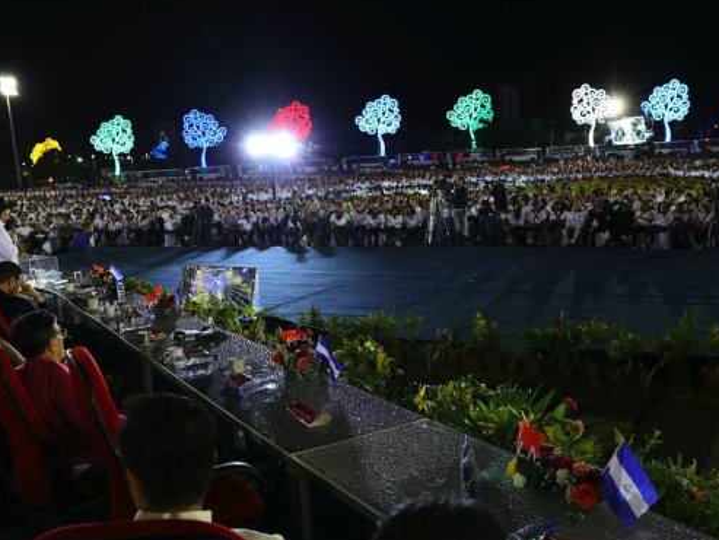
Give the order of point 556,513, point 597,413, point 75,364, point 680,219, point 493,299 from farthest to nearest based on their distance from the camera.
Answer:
point 680,219 > point 493,299 > point 597,413 > point 75,364 > point 556,513

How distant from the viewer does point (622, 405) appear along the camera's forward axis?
5917 mm

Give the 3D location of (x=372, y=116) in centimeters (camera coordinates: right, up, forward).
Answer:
(125, 1423, 6274)

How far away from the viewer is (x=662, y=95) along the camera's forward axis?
65.1 m

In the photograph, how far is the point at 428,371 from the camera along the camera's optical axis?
273 inches

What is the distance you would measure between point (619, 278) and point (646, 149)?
5245 cm

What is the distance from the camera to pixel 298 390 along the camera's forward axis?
4.07 m

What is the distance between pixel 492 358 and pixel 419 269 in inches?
223

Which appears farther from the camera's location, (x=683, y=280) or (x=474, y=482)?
(x=683, y=280)

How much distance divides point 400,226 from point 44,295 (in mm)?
9344

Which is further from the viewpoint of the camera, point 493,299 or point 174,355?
point 493,299

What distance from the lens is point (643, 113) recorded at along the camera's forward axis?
72.6 metres

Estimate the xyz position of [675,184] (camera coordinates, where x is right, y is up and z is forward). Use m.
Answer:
(11.80, 3.18, 24.73)

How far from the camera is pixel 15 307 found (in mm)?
5912

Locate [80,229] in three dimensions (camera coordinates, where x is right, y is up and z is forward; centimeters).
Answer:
(-829, 120, 2073)

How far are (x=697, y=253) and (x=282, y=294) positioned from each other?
23.7 ft

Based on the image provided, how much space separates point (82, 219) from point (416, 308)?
15.6m

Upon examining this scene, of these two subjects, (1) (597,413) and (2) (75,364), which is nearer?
(2) (75,364)

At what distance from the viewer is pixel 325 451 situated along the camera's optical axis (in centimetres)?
311

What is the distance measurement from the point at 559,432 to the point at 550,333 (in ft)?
11.5

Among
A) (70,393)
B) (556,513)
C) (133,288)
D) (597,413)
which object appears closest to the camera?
(556,513)

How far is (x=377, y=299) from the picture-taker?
10064 mm

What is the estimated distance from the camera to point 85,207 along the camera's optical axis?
27.0 m
